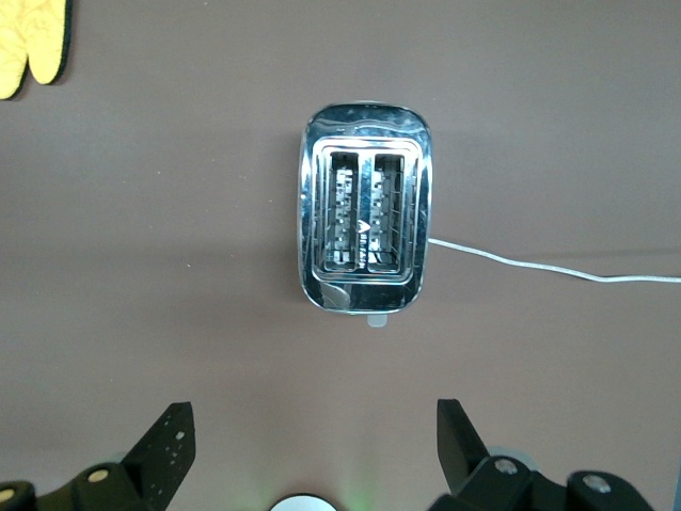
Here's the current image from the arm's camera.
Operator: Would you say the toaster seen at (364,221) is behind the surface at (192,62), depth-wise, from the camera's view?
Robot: no
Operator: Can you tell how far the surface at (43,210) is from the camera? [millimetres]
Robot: It's 663 mm away.
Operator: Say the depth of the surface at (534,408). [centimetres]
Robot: Somewhere near 71.7 cm.
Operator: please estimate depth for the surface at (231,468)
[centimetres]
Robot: 73.9 cm from the camera.
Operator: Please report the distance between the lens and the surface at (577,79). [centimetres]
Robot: Maybe 62.8 cm.
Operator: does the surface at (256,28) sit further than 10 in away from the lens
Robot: yes
